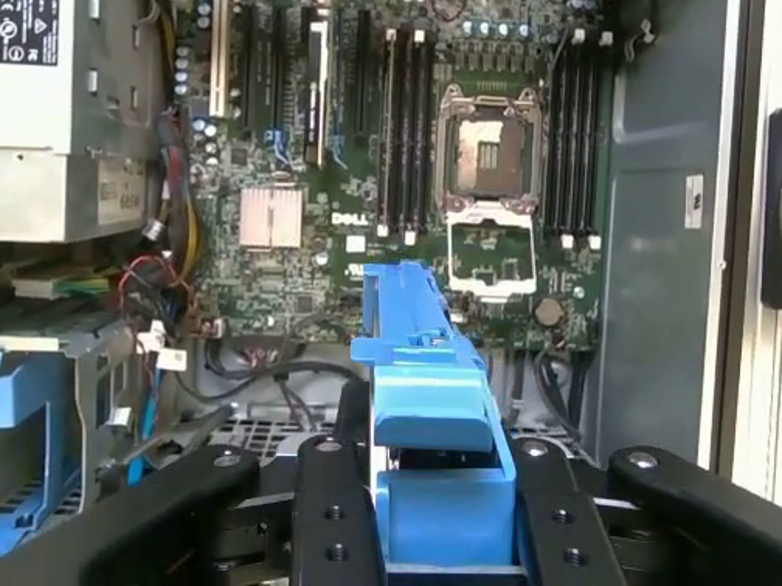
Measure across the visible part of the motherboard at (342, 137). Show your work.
True size ≈ 31.0 cm
Edges: (189, 132), (605, 147)
Apparent size = √((605 − 189)² + (147 − 132)²) = 416 px
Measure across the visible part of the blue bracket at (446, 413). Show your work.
True size ≈ 2.2 cm
Edges: (374, 425), (496, 406)
Apparent size = √((496 − 374)² + (425 − 406)²) = 123 px
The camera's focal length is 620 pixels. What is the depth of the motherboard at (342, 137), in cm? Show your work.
Depth = focal length × true size ÷ apparent size = 620 × 31.0 ÷ 416 = 46.2 cm
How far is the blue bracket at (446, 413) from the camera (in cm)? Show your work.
Depth = focal length × true size ÷ apparent size = 620 × 2.2 ÷ 123 = 11.1 cm
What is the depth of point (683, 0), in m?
0.367
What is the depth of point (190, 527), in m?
0.096
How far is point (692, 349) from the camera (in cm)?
33.9
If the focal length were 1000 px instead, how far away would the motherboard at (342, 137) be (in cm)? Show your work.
Depth = focal length × true size ÷ apparent size = 1000 × 31.0 ÷ 416 = 74.5 cm
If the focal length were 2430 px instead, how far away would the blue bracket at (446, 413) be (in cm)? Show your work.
Depth = focal length × true size ÷ apparent size = 2430 × 2.2 ÷ 123 = 43.5 cm
